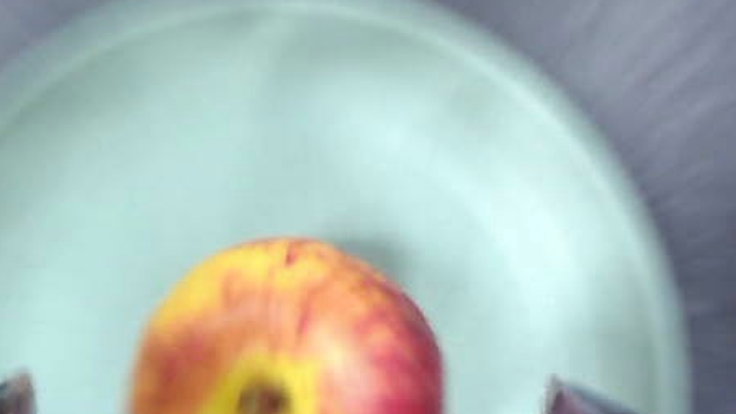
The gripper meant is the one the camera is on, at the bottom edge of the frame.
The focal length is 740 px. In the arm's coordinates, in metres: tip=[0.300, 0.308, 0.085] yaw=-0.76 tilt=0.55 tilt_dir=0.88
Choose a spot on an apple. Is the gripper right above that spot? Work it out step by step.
Apple: pixel (285, 395)
Where the gripper would land: (293, 395)
Offset right in the picture ≈ -0.001 m
Offset up in the picture ≈ 0.000 m
Picture right, in the arm's axes = (cos(yaw), sin(yaw)) = (cos(-0.76), sin(-0.76)) = (0.725, -0.689)
Picture up, in the arm's axes = (-sin(yaw), cos(yaw)) = (0.689, 0.725)
Move = offset right · picture right + offset up · picture up = -0.001 · (0.725, -0.689) + 0.000 · (0.689, 0.725) = (-0.001, 0.001) m
New position = tip + move = (0.300, 0.308) + (-0.001, 0.001) = (0.299, 0.309) m
Distance to move = √((-0.001)² + 0.001²) = 0.001 m
Lined up (within 0.02 m)? 0.001 < 0.02, so yes
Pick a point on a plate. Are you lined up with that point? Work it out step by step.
Plate: pixel (527, 205)
Where the gripper would land: (293, 395)
Offset right in the picture ≈ 0.059 m
Offset up in the picture ≈ 0.049 m
Picture right, in the arm's axes = (cos(yaw), sin(yaw)) = (cos(-0.76), sin(-0.76)) = (0.725, -0.689)
Picture up, in the arm's axes = (-sin(yaw), cos(yaw)) = (0.689, 0.725)
Move = offset right · picture right + offset up · picture up = 0.059 · (0.725, -0.689) + 0.049 · (0.689, 0.725) = (0.077, -0.005) m
New position = tip + move = (0.300, 0.308) + (0.077, -0.005) = (0.377, 0.303) m
Distance to move = √(0.077² + (-0.005)²) = 0.077 m
Lined up (within 0.02 m)? 0.077 ≥ 0.02, so no
